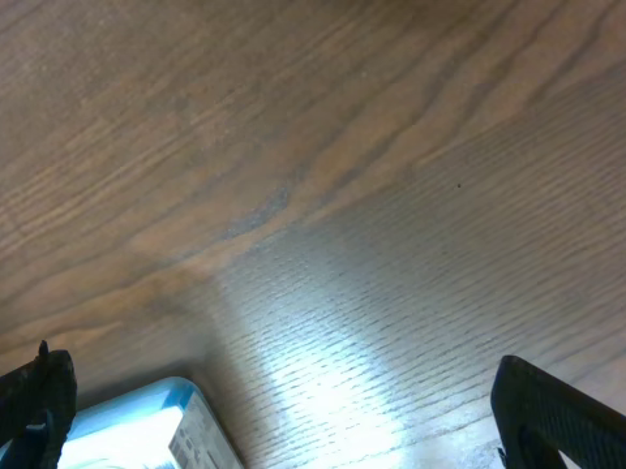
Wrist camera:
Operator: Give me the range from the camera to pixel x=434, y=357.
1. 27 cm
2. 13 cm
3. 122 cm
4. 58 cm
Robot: 1
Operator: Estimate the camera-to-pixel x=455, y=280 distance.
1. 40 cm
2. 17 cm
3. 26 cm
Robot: 3
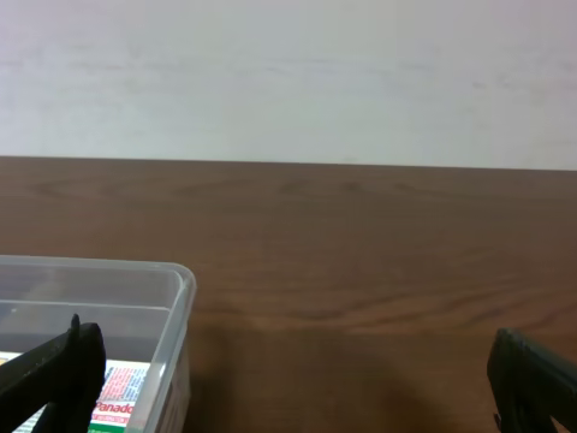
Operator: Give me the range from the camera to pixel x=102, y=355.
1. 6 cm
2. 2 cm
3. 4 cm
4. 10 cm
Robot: 4
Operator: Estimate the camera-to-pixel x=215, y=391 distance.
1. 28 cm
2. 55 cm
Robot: 1
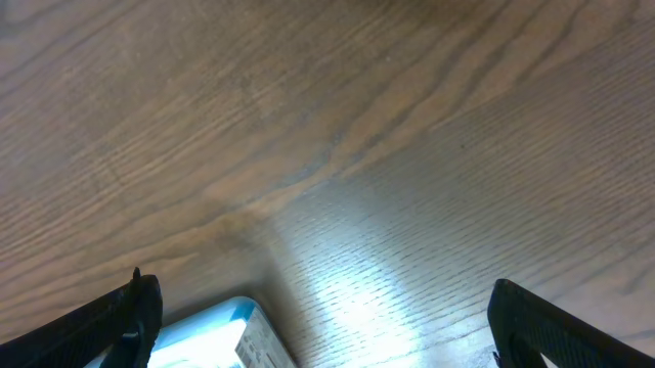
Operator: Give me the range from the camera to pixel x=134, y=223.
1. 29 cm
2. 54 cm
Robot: 1
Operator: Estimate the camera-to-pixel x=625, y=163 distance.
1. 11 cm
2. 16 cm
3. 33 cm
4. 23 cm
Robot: 4
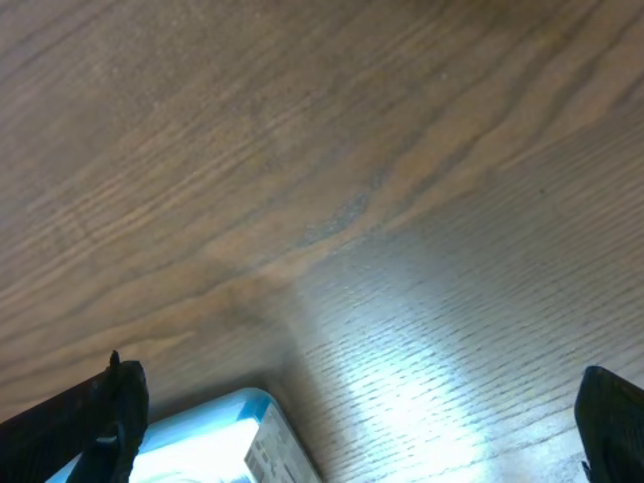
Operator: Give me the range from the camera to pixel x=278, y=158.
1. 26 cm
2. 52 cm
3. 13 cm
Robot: 1
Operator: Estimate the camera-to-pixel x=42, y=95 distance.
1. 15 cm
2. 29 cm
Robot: 2
